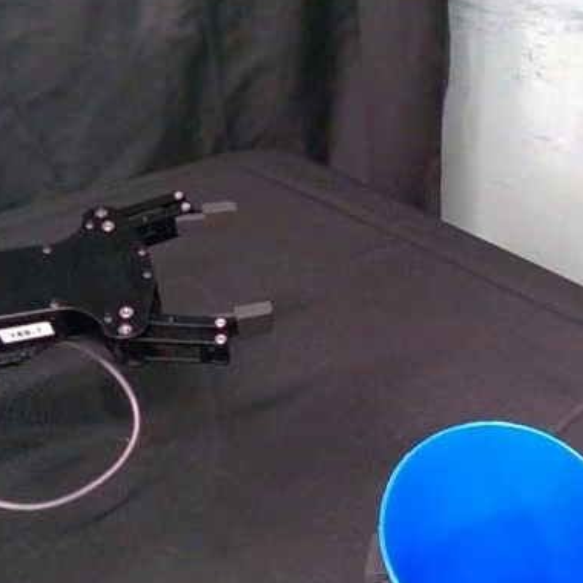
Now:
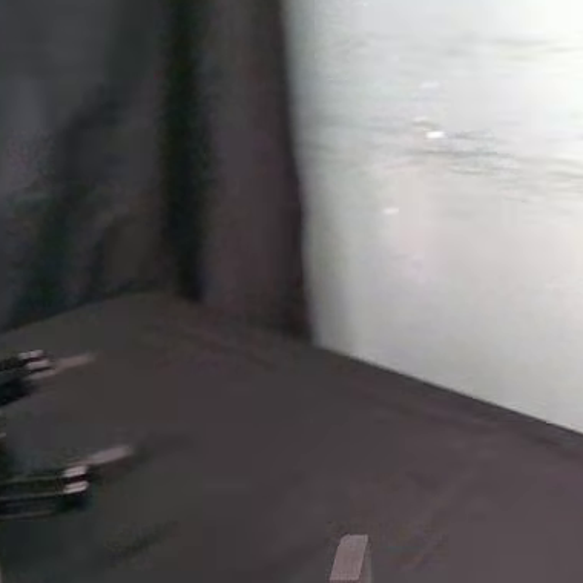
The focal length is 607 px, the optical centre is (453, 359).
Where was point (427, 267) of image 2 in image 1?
[567, 152]
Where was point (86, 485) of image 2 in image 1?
[225, 338]
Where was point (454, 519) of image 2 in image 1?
out of view
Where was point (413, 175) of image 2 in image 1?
[569, 43]
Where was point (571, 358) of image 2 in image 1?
out of view
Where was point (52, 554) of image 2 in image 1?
[189, 399]
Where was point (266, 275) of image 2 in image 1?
[397, 143]
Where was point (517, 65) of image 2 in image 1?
out of view
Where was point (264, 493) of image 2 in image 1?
[391, 370]
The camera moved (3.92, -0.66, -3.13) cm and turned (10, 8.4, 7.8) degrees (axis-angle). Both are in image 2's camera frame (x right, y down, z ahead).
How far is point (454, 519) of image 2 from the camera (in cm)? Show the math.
In image 1: out of view, so can't triangulate
Depth ≈ 42.3 cm
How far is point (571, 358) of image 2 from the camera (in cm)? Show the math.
In image 1: out of view, so can't triangulate
Depth ≈ 80.0 cm
